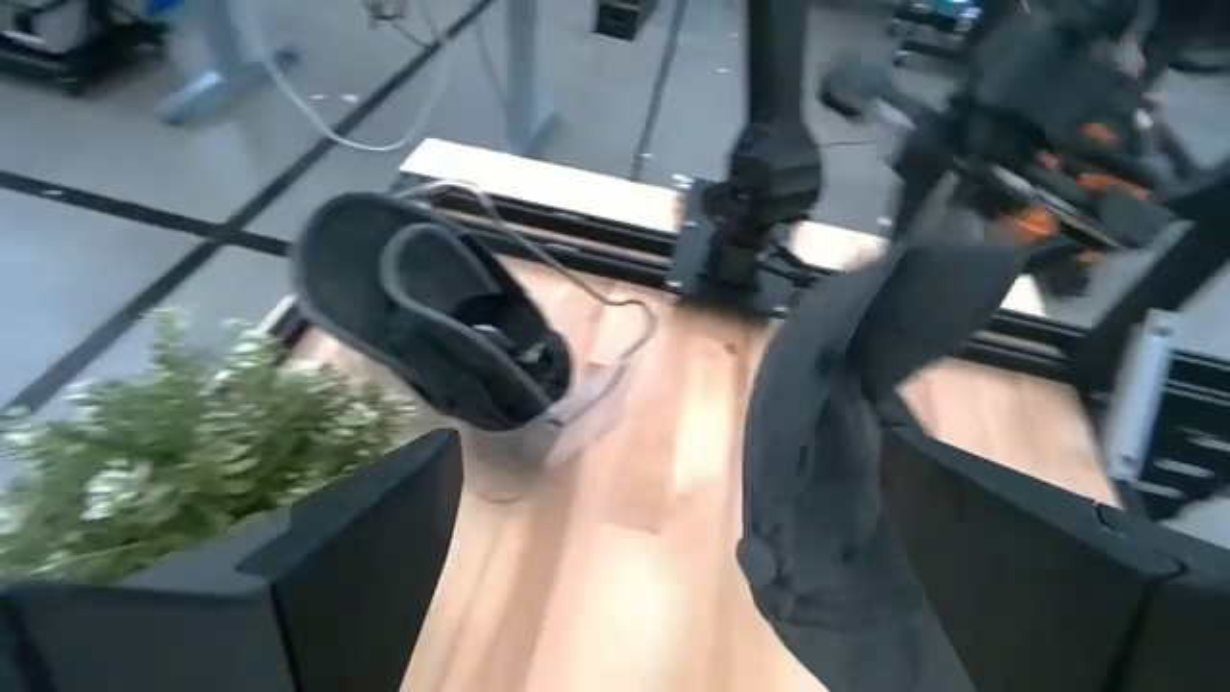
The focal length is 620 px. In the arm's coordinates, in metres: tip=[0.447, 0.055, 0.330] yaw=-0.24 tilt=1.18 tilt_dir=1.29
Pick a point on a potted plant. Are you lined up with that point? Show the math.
Potted plant: at (150, 539)
Spot straight below the gripper: below the image
Offset right in the image ≈ -0.173 m
Offset up in the image ≈ 0.053 m
Image right, in the arm's axes = (cos(yaw), sin(yaw)) = (cos(-0.24), sin(-0.24)) = (0.971, -0.238)
Image up, in the arm's axes = (-sin(yaw), cos(yaw)) = (0.238, 0.971)
Move = offset right · image right + offset up · image up = -0.173 · (0.971, -0.238) + 0.053 · (0.238, 0.971) = (-0.155, 0.093) m
New position = tip + move = (0.447, 0.055) + (-0.155, 0.093) = (0.292, 0.148) m
Length of the move = √((-0.155)² + 0.093²) = 0.181 m
Lined up (within 0.02 m)? 0.181 ≥ 0.02, so no
